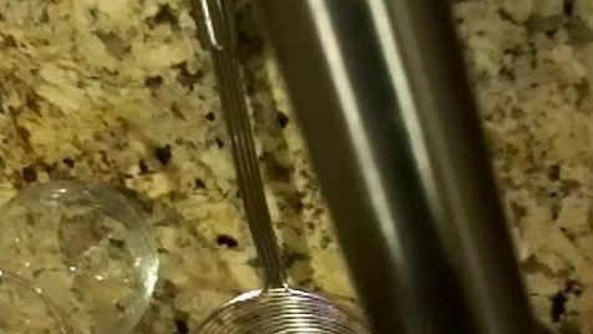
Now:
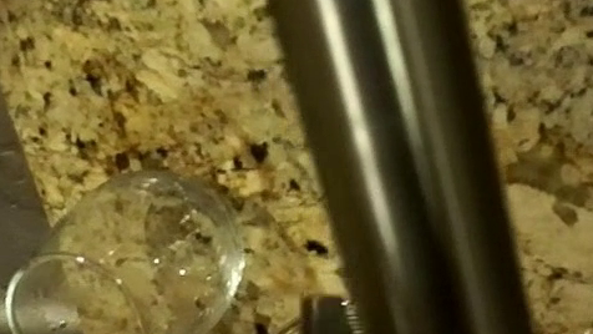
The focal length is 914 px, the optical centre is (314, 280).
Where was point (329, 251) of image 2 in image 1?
[239, 243]
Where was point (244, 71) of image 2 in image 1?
[141, 78]
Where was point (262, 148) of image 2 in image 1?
[165, 151]
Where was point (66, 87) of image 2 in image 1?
out of view
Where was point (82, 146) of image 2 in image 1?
out of view
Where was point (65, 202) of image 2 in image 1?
out of view
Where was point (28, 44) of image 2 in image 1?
out of view
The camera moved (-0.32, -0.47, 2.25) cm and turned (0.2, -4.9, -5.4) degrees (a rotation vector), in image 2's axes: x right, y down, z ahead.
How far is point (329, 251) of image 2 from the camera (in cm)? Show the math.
Match in image 1: (239, 243)
Lens distortion: small
Without the rotation = (239, 243) rotated by (-0.2, 4.9, 5.4) degrees = (321, 243)
Disparity in x = 321 − 329 = -8 px, too small to triangulate
Depth by eye ≈ 45.0 cm
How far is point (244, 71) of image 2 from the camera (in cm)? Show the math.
Match in image 1: (141, 78)
Lens distortion: small
Without the rotation = (141, 78) rotated by (-0.2, 4.9, 5.4) degrees = (240, 72)
Disparity in x = 240 − 244 = -4 px, too small to triangulate
Depth by eye ≈ 42.5 cm
